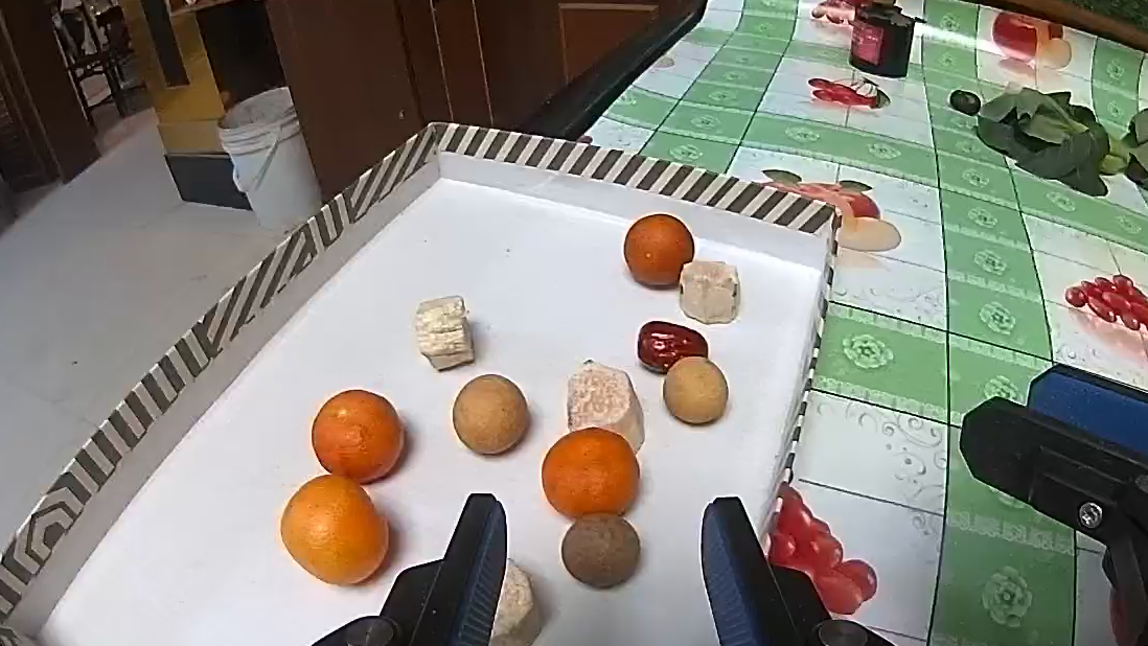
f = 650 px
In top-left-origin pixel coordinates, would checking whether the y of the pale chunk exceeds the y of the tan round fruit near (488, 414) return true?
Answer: No.
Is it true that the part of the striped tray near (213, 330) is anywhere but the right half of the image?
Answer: Yes.
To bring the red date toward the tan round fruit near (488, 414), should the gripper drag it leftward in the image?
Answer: Yes.
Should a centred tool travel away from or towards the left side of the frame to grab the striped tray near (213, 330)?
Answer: Towards.
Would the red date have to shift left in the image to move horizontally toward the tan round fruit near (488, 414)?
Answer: Yes.
